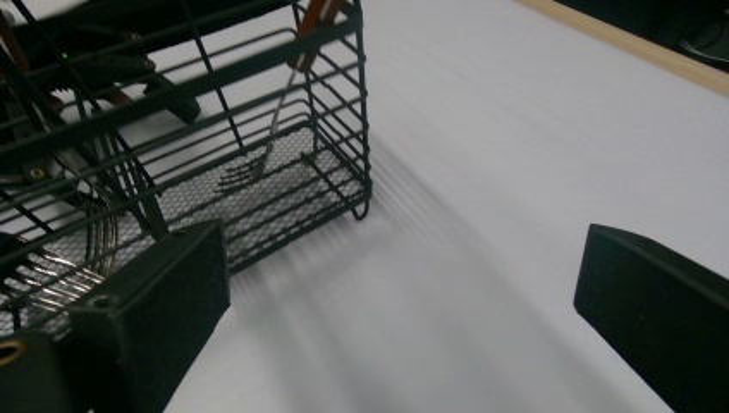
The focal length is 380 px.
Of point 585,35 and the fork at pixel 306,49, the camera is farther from point 585,35.
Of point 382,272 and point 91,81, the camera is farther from point 91,81.
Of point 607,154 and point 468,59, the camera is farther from point 468,59.
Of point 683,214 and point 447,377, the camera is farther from point 683,214.
